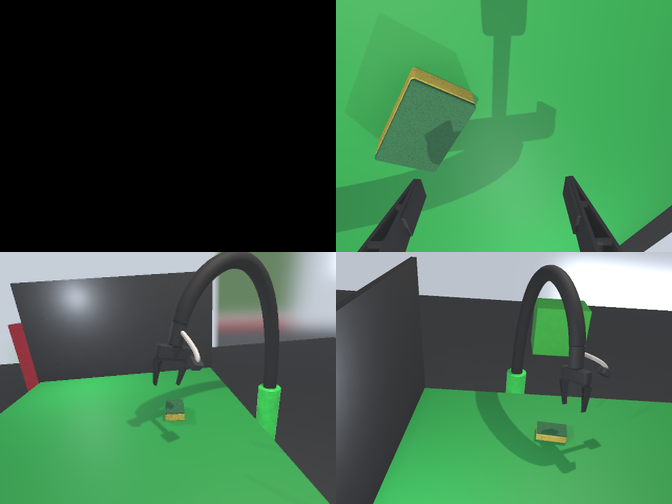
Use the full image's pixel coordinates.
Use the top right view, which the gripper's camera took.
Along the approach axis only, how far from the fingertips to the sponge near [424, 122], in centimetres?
about 9.5 centimetres
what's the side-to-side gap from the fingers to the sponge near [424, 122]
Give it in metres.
0.074 metres left
